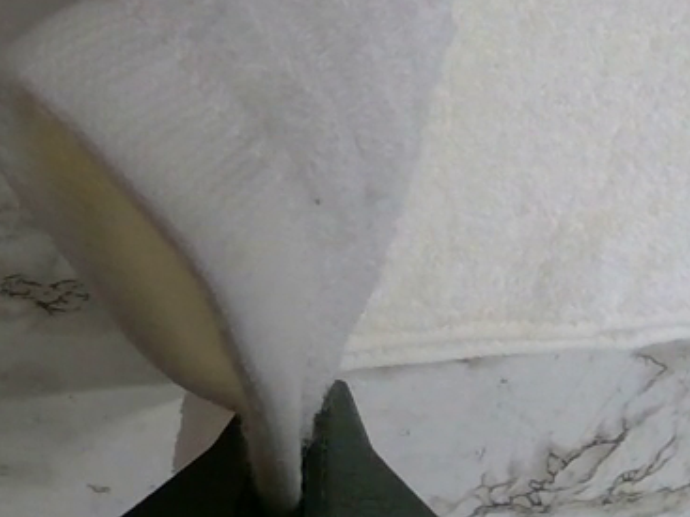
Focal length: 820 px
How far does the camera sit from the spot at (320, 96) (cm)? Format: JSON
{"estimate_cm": 12.5}
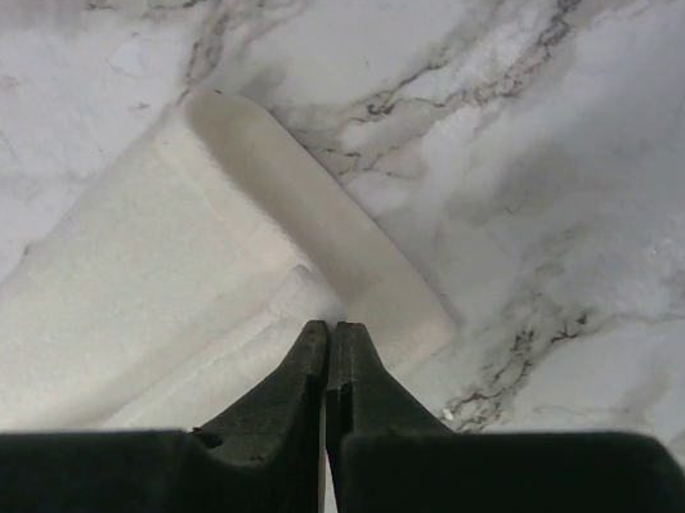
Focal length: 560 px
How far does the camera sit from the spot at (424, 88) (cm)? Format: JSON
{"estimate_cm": 18.8}
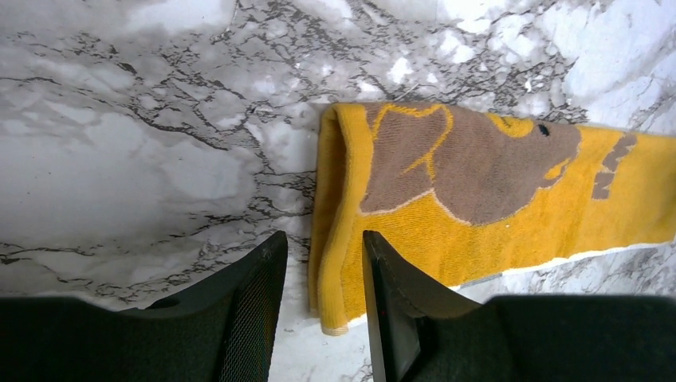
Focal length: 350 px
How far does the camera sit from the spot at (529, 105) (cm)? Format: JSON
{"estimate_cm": 24.3}
